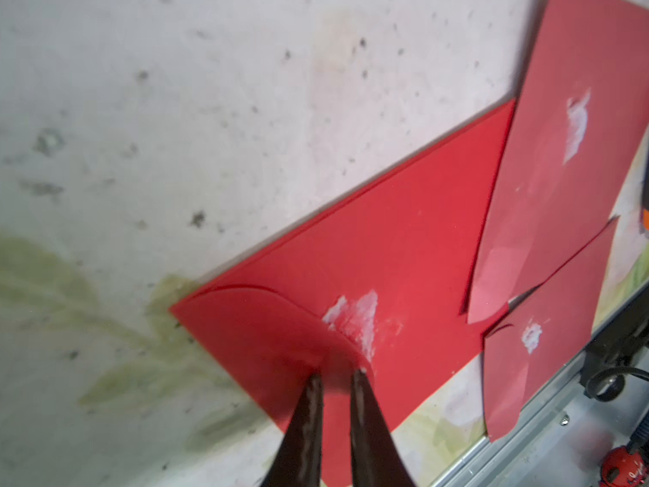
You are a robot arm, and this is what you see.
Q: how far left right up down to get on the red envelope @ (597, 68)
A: Correction is 94 millimeters to the right and 89 millimeters up.
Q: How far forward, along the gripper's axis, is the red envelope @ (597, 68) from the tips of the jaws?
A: Around 54 millimeters forward.
